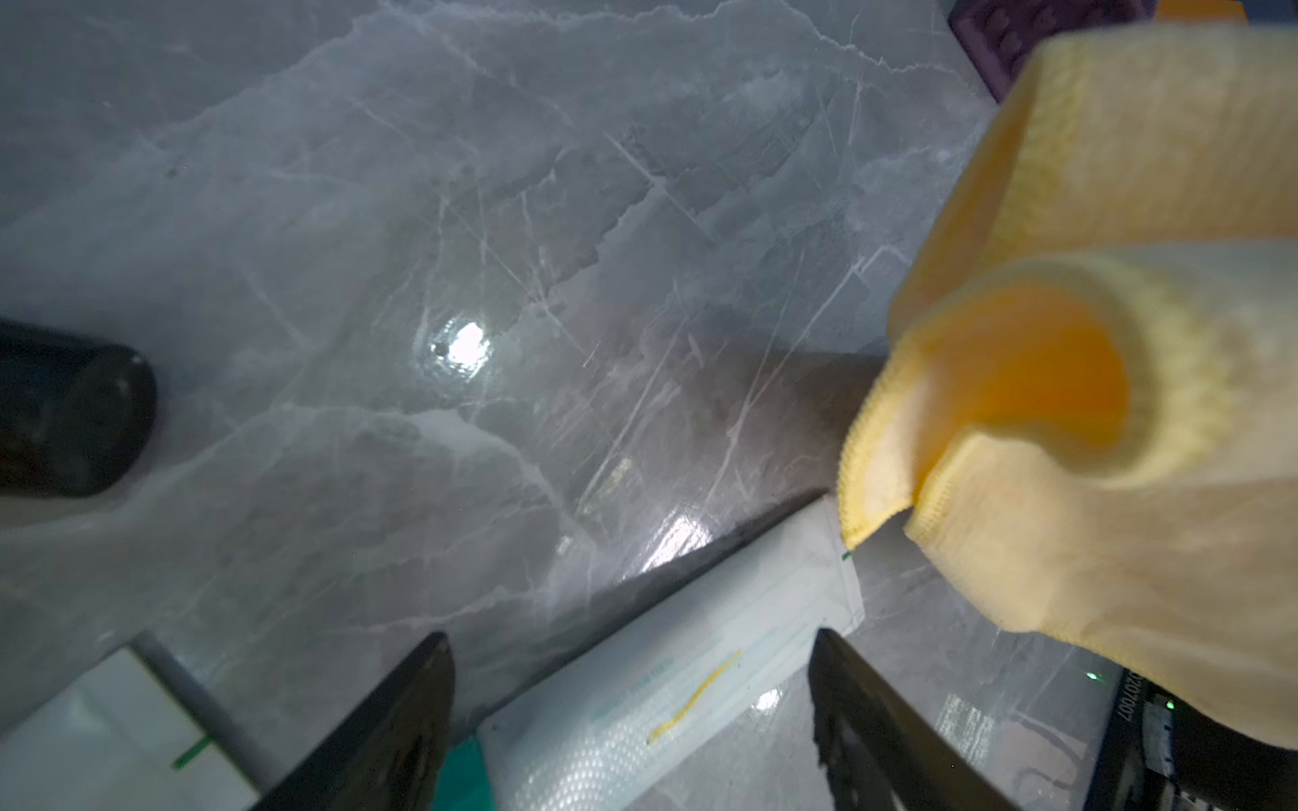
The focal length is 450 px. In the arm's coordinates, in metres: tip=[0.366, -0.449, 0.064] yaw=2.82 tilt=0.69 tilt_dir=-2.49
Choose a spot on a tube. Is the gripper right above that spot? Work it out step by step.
Tube: pixel (674, 677)
Where the gripper would land: (575, 593)
Offset right in the image ≈ 0.023 m
Offset up in the image ≈ -0.020 m
Image right, in the arm's axes = (cos(yaw), sin(yaw)) = (cos(2.82), sin(2.82)) = (-0.949, 0.316)
Image up, in the arm's axes = (-sin(yaw), cos(yaw)) = (-0.316, -0.949)
Move = offset right · image right + offset up · image up = 0.023 · (-0.949, 0.316) + (-0.020) · (-0.316, -0.949) = (-0.016, 0.026) m
Goal = tip + move = (0.366, -0.449) + (-0.016, 0.026) = (0.350, -0.423) m
Distance to move = √((-0.016)² + 0.026²) = 0.031 m
Lined up (within 0.02 m)? 0.031 ≥ 0.02, so no
